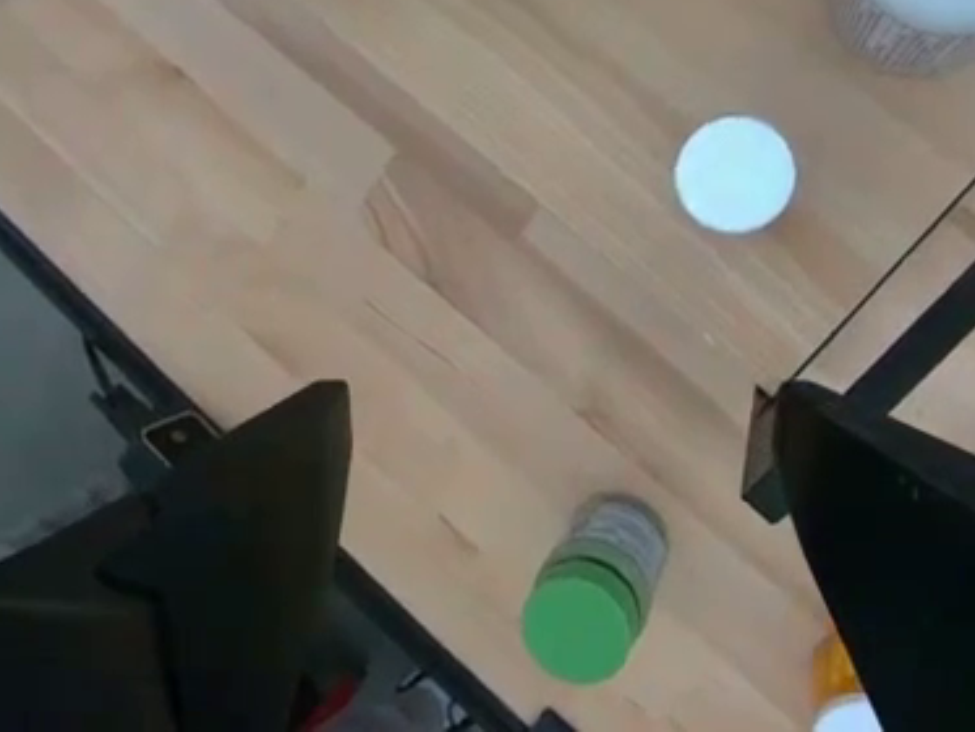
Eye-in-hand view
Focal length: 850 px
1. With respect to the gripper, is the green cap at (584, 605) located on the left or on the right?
Right.
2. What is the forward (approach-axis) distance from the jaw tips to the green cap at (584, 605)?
17cm.
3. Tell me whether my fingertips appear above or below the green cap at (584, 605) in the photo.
Above.
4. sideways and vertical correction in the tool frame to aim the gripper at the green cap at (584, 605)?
Right by 2cm, then down by 18cm.
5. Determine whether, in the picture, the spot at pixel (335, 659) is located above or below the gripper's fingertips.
Below.
